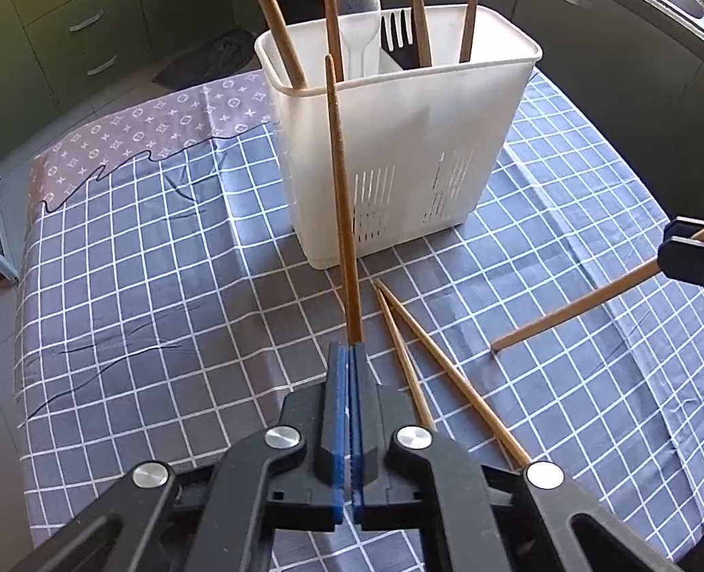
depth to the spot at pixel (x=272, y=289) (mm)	286
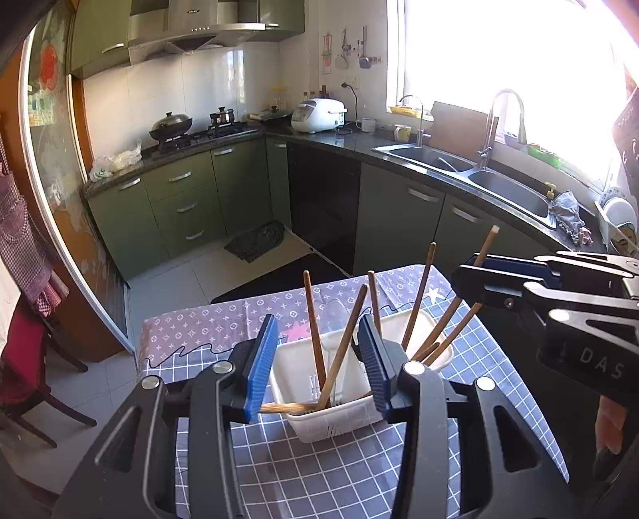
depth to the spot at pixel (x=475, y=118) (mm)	880
